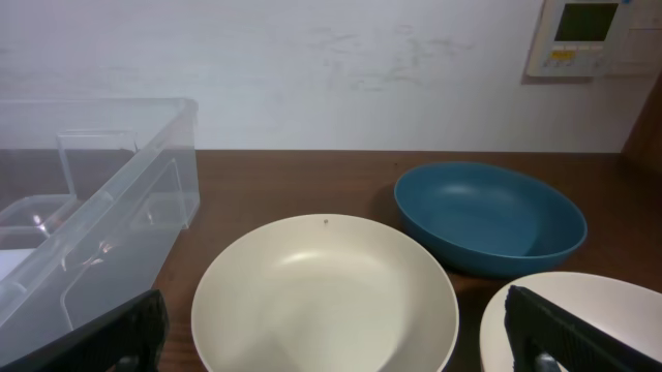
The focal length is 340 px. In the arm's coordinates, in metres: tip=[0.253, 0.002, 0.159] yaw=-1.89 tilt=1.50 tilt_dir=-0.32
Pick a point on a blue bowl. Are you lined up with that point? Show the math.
Blue bowl: pixel (486, 216)
Going straight down, the gripper lands: below the image
Error right in the image ≈ 0.209 m
Error up in the image ≈ 0.301 m
Image right, in the arm's axes = (cos(yaw), sin(yaw)) = (cos(-1.89), sin(-1.89)) = (-0.314, -0.949)
Image up, in the arm's axes = (-sin(yaw), cos(yaw)) = (0.949, -0.314)
Move = error right * image right + error up * image up = 0.209 * (-0.314, -0.949) + 0.301 * (0.949, -0.314) = (0.220, -0.293) m
Goal = tip + move = (0.253, 0.002) + (0.220, -0.293) = (0.473, -0.291) m
Length of the move = sqrt(0.220^2 + (-0.293)^2) = 0.366 m
Lined up (within 0.02 m)? 0.366 >= 0.02, so no
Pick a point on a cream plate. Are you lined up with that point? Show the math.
Cream plate: pixel (326, 295)
Going straight down, the gripper lands: below the image
Error right in the image ≈ -0.001 m
Error up in the image ≈ 0.165 m
Image right, in the arm's axes = (cos(yaw), sin(yaw)) = (cos(-1.89), sin(-1.89)) = (-0.314, -0.949)
Image up, in the arm's axes = (-sin(yaw), cos(yaw)) = (0.949, -0.314)
Move = error right * image right + error up * image up = -0.001 * (-0.314, -0.949) + 0.165 * (0.949, -0.314) = (0.157, -0.051) m
Goal = tip + move = (0.253, 0.002) + (0.157, -0.051) = (0.410, -0.049) m
Length of the move = sqrt(0.157^2 + (-0.051)^2) = 0.165 m
Lined up (within 0.02 m)? 0.165 >= 0.02, so no
